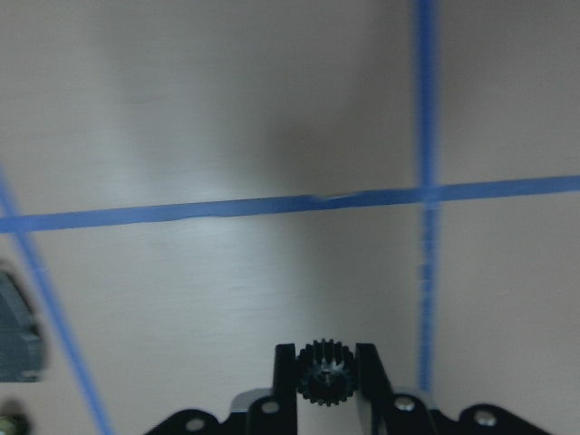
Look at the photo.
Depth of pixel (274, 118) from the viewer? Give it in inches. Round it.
Maybe 9 in.
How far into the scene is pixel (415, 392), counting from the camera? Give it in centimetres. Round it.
Close to 11 cm.
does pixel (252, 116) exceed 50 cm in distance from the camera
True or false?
false
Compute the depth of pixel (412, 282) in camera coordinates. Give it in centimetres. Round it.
That's 27 cm.
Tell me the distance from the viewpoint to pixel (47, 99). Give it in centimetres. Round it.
Roughly 22 cm.
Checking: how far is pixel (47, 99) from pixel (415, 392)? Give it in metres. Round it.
~0.22 m
